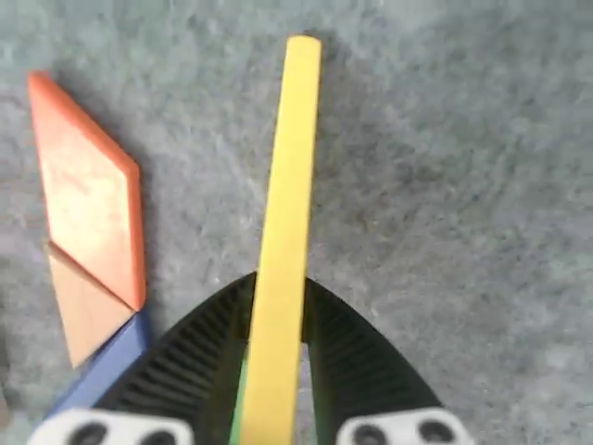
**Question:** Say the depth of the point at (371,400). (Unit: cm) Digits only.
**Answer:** 8.1

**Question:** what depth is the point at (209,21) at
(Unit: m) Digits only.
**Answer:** 0.113

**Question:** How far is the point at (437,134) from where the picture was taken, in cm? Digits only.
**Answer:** 12.4

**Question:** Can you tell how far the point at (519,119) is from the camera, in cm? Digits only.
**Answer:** 12.2

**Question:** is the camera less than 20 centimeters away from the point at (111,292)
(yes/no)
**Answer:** yes

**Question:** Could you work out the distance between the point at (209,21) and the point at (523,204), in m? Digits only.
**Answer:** 0.107

